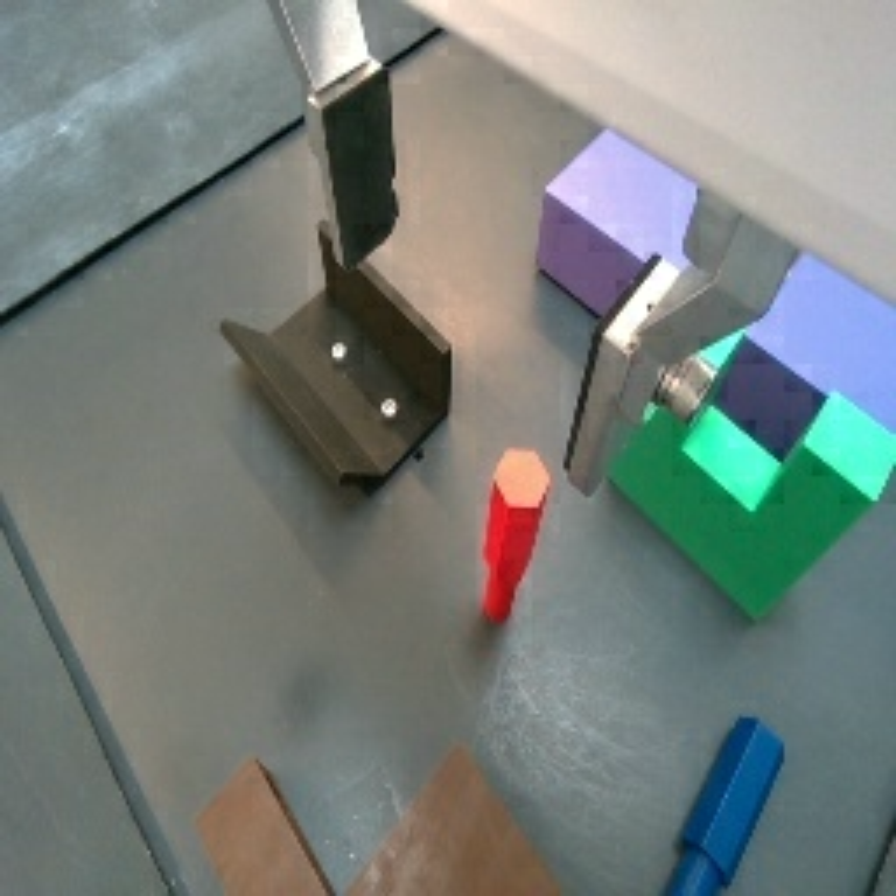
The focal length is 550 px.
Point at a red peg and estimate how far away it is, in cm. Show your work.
Location: (519, 484)
Edges: (487, 532), (535, 541)
Apparent size = sqrt((535 - 487)**2 + (541 - 532)**2) = 49 px
Real size ~ 2.1 cm
Distance = focal length * real size / apparent size = 550 * 2.1 / 49 = 23.6 cm
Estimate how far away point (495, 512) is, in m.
0.229
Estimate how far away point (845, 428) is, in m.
0.226
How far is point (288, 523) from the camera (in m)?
0.321
